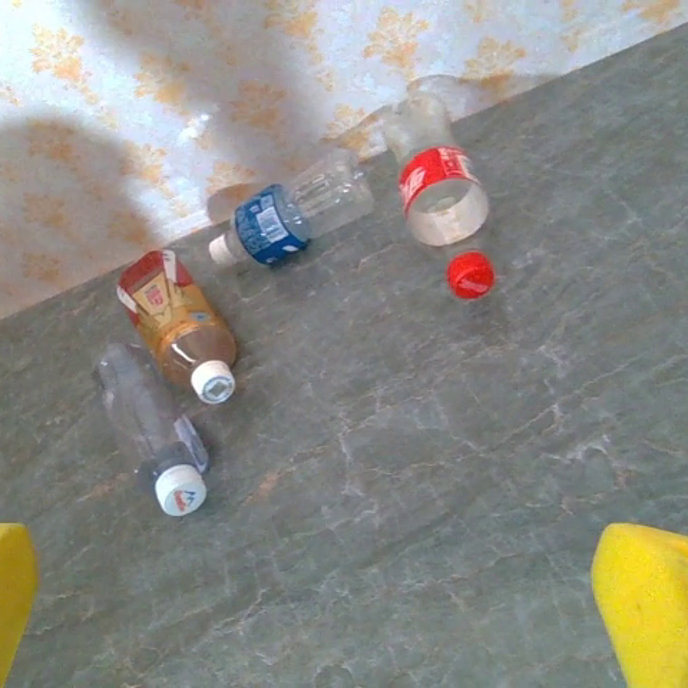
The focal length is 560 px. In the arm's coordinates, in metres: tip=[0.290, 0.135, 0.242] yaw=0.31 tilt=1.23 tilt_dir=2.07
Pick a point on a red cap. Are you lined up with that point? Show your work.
Red cap: pixel (467, 273)
Spot straight below the gripper: below the image
Offset right in the image ≈ 0.019 m
Offset up in the image ≈ 0.243 m
Image right, in the arm's axes = (cos(yaw), sin(yaw)) = (cos(0.31), sin(0.31)) = (0.952, 0.305)
Image up, in the arm's axes = (-sin(yaw), cos(yaw)) = (-0.305, 0.952)
Move = offset right * image right + offset up * image up = 0.019 * (0.952, 0.305) + 0.243 * (-0.305, 0.952) = (-0.056, 0.237) m
Target = tip + move = (0.290, 0.135) + (-0.056, 0.237) = (0.234, 0.372) m
Length of the move = sqrt((-0.056)^2 + 0.237^2) = 0.244 m
Lined up (within 0.02 m)? 0.244 >= 0.02, so no
